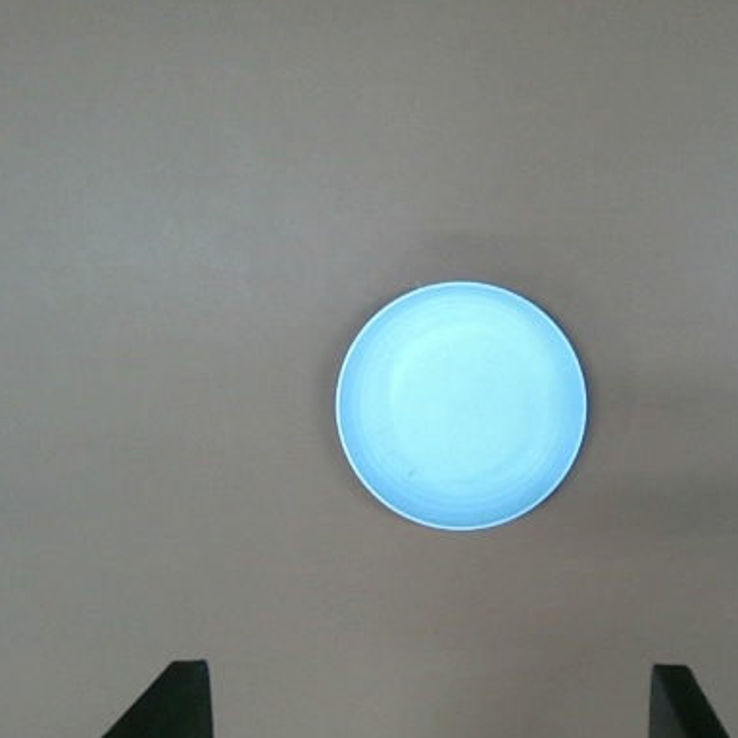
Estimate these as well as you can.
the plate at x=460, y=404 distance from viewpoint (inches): 24.3
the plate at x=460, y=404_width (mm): 201
